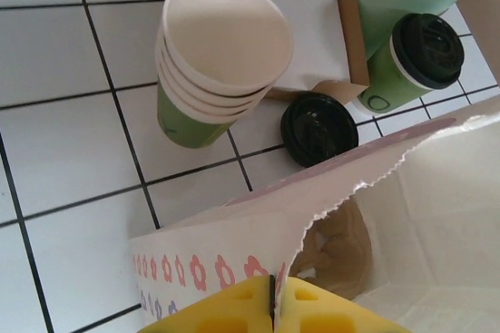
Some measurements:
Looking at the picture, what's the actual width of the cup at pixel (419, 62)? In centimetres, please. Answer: Approximately 7.7 centimetres.
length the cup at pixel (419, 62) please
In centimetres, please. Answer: Looks like 12.0 centimetres.
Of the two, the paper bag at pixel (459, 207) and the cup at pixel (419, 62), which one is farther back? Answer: It's the cup.
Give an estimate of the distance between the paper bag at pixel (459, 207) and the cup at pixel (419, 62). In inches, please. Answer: roughly 7.1 inches
